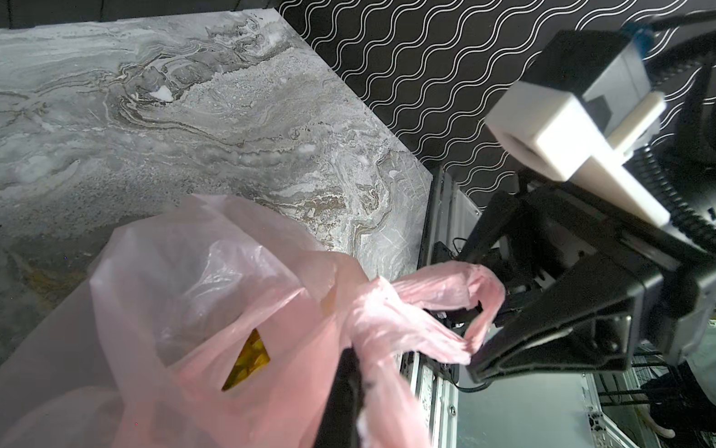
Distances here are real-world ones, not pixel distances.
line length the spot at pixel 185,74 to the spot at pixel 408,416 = 15.8 in
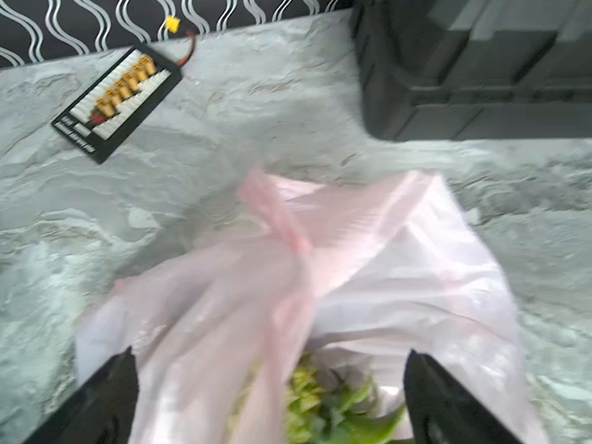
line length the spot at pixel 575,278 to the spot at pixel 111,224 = 19.0 in
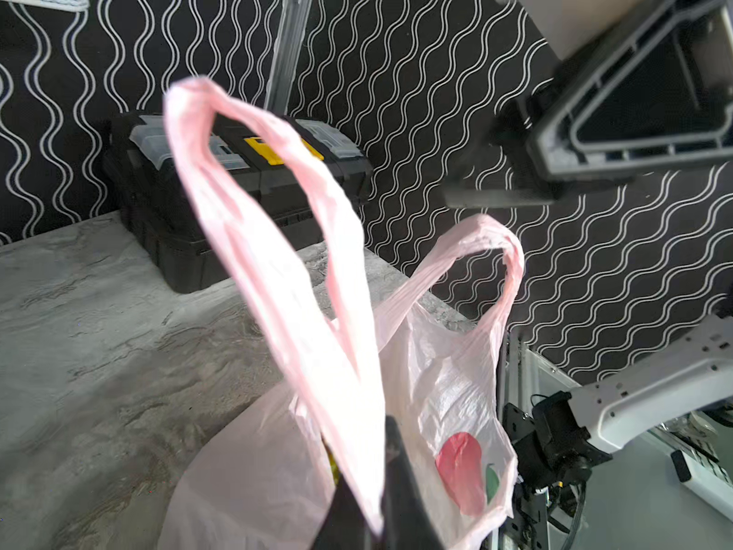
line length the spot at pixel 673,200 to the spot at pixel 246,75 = 32.0 in
